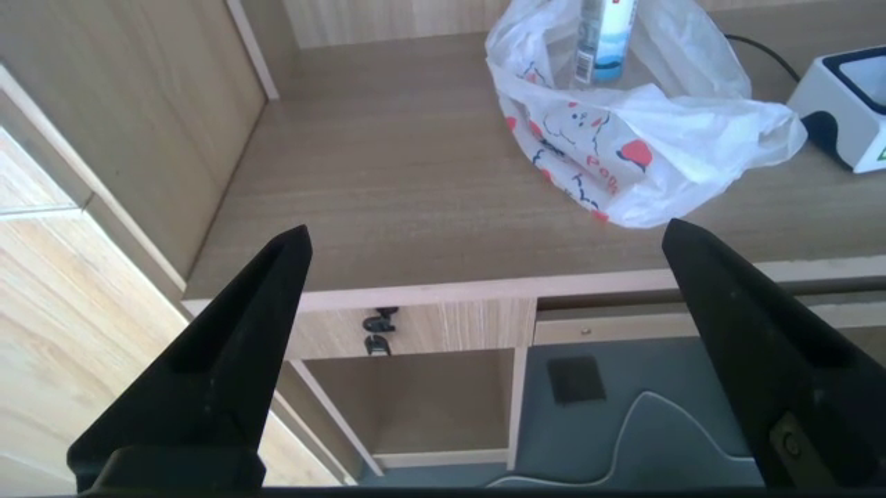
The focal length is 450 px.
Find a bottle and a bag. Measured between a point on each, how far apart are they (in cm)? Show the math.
Bottle: at (613, 22), depth ≈ 44.3 cm
Bag: at (644, 145), depth ≈ 36.5 cm
Offset in the image plane ≈ 14.2 cm
Depth offset = 44.3 − 36.5 = 7.8 cm
Total distance = √(offset in the image plane² + depth offset²) = √(14.2² + 7.8²) = 16.2 cm
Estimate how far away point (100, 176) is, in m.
0.324
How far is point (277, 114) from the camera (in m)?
0.570
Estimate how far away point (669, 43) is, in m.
0.483
